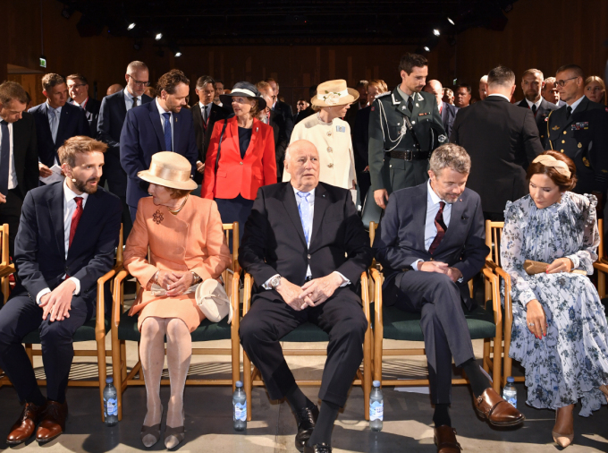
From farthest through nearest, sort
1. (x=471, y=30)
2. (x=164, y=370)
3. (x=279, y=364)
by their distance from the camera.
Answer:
(x=471, y=30) > (x=164, y=370) > (x=279, y=364)

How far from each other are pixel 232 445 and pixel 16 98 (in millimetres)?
2744

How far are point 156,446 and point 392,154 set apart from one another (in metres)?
2.35

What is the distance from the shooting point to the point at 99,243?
10.4ft

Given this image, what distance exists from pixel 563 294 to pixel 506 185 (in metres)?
1.31

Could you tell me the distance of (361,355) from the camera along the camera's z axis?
2.75 m

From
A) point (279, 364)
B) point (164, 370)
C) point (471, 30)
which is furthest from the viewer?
point (471, 30)

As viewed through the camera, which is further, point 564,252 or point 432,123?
point 432,123

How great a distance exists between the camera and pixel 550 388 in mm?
2848

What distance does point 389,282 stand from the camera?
10.3ft

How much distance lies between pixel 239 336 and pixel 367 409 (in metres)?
0.75

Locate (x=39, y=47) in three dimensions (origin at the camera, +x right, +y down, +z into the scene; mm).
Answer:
(-4441, -3013, 10023)

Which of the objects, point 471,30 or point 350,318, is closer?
point 350,318

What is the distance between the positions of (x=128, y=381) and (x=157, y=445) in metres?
0.58

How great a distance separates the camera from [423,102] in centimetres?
403

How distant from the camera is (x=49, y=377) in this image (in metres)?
2.83

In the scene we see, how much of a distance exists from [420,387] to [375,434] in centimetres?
64

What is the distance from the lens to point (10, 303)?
2922mm

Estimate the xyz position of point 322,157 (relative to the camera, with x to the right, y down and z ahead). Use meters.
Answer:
(0.13, -0.48, 4.15)

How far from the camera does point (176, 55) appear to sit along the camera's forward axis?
15617 mm

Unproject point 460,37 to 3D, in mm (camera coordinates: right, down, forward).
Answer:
(3767, -4566, 14398)

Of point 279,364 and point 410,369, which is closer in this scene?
point 279,364

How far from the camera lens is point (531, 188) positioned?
3.10 metres
